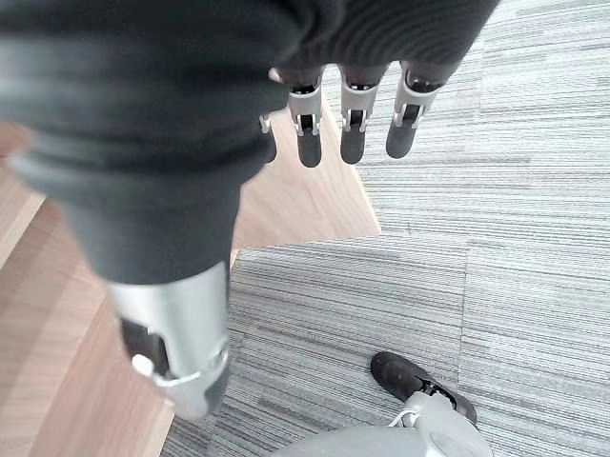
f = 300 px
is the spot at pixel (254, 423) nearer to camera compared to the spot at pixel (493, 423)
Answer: nope
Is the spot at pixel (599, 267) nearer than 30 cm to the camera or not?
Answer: nope
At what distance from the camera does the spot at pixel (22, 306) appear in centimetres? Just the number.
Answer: 48.1
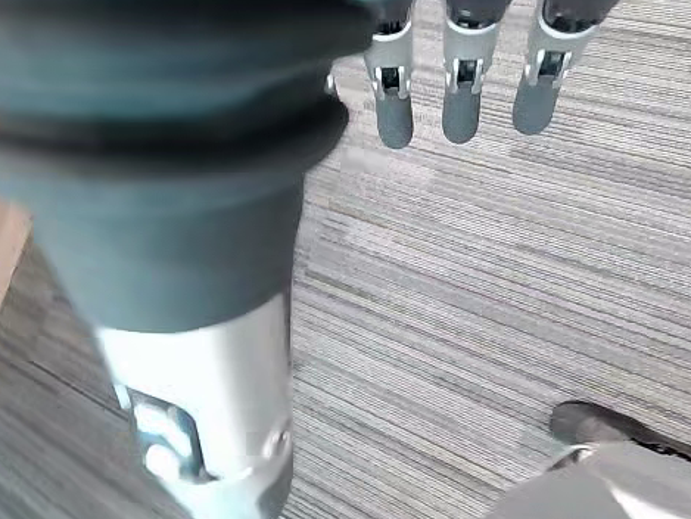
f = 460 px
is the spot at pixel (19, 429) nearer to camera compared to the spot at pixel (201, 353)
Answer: nope
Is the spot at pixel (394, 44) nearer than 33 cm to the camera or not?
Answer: yep
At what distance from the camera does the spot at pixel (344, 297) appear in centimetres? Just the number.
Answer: 64.5
